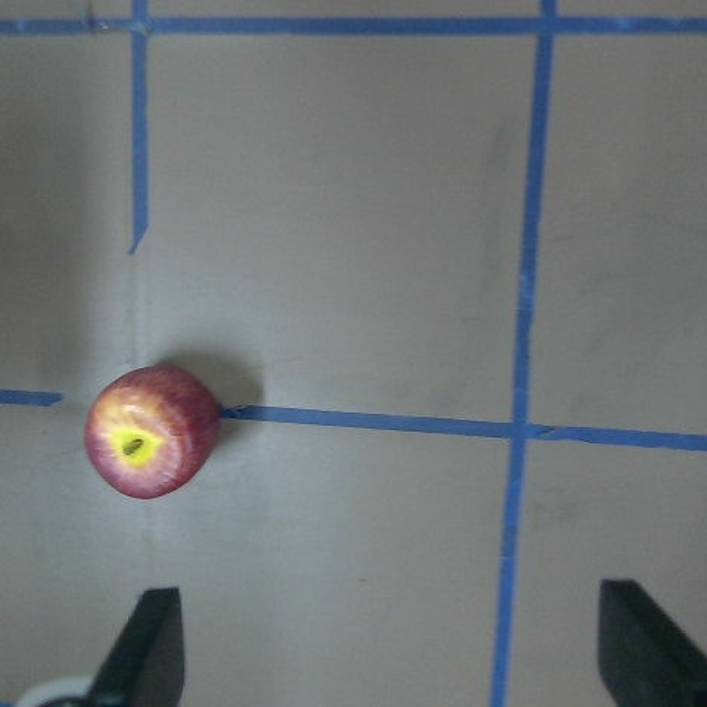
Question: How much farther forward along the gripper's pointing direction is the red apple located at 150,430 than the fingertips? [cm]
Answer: approx. 23.4cm

